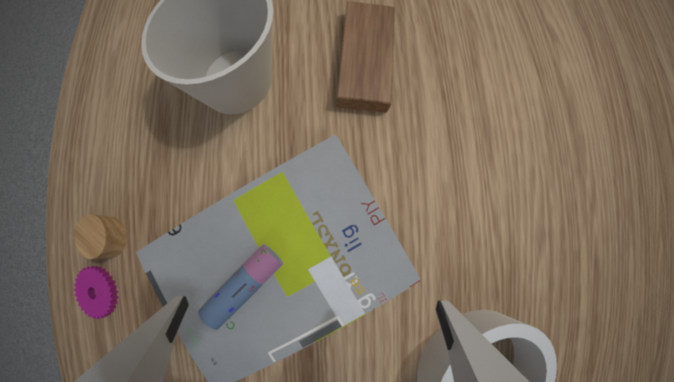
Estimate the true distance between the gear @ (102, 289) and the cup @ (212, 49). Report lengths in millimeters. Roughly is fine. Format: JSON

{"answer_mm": 208}

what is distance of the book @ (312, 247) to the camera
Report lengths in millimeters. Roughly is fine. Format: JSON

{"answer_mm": 221}

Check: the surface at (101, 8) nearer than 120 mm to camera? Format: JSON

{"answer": false}

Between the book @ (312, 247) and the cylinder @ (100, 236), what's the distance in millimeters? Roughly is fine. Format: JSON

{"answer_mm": 156}

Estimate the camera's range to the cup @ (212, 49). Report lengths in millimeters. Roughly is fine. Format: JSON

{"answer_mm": 235}

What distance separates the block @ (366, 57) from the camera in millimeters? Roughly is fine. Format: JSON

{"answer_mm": 234}

